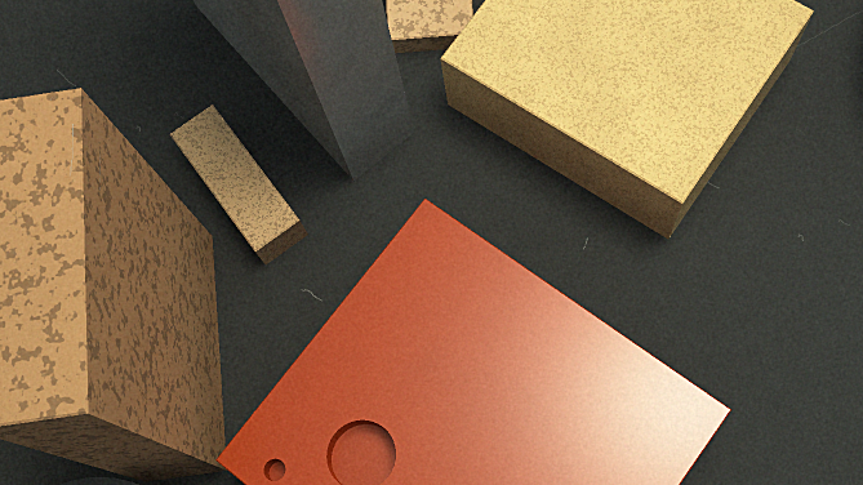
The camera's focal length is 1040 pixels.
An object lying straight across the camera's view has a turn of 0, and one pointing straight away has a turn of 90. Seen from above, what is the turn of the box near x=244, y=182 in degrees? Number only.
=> 54
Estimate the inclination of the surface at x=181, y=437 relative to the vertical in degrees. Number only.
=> 0
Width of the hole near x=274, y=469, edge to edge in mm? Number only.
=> 10
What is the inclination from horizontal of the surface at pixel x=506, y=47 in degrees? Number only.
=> 0
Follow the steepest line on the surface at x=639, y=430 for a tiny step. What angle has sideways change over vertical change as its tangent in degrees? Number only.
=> 90
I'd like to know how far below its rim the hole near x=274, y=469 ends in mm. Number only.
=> 10
